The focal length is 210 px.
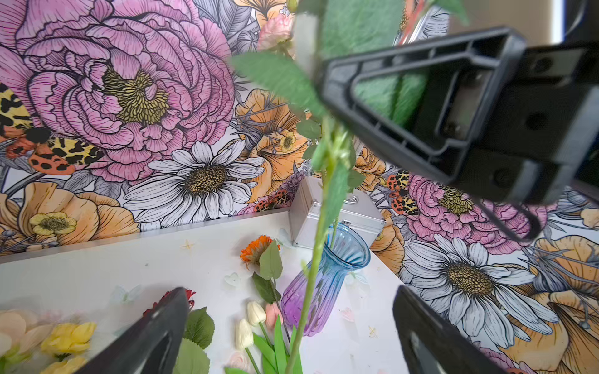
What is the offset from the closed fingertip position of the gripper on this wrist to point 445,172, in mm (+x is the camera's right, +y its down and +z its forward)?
(79, -55, 14)

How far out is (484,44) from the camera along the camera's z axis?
0.094 metres

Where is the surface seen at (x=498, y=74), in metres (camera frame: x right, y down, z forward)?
(0.092, -0.045, 0.093)

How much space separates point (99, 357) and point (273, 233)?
1.981 feet

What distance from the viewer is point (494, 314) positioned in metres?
0.585

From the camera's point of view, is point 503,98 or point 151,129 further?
point 151,129

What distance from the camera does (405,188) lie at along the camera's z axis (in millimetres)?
753

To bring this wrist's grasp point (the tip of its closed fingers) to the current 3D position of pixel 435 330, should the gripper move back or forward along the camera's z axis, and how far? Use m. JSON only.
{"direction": "back", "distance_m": 0.025}

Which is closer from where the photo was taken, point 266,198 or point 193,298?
point 193,298

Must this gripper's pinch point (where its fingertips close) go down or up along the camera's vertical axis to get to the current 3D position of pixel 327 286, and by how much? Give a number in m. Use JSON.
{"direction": "down", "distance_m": 0.134}

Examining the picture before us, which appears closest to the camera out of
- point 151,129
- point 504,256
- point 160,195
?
point 151,129

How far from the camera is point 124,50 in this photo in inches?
12.68

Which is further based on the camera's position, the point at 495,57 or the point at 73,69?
the point at 73,69

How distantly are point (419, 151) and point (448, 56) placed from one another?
0.131ft

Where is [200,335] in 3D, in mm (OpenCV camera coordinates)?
(-156, 244, 354)

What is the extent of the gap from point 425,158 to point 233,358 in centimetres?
43.1

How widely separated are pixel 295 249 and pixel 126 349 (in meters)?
0.598

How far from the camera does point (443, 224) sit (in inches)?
26.31

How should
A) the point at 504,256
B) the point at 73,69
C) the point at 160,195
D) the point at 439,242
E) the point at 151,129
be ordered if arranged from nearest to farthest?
the point at 73,69 < the point at 151,129 < the point at 160,195 < the point at 504,256 < the point at 439,242

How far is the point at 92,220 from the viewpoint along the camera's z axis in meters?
0.429

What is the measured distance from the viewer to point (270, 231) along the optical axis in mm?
661

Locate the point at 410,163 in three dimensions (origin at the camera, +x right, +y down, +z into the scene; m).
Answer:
(0.060, -0.008, 0.107)

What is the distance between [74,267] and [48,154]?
0.196 metres

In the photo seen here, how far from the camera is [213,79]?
0.418 meters

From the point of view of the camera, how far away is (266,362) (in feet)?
1.218

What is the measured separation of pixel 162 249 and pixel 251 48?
1.495ft

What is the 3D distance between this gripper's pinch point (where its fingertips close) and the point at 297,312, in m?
0.398
